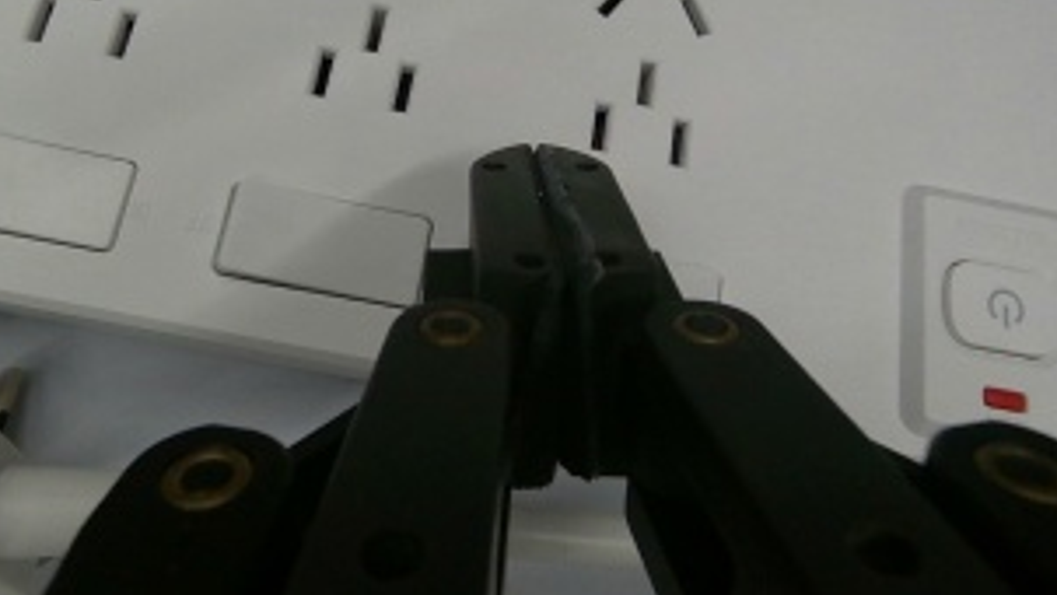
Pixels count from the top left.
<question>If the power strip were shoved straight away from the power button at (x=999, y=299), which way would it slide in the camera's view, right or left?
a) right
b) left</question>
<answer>b)</answer>
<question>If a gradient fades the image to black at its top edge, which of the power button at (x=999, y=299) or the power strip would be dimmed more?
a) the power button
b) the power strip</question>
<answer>b)</answer>
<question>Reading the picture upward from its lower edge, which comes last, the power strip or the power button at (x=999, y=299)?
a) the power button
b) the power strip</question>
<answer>b)</answer>
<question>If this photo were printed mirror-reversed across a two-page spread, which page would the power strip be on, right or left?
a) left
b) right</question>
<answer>b)</answer>
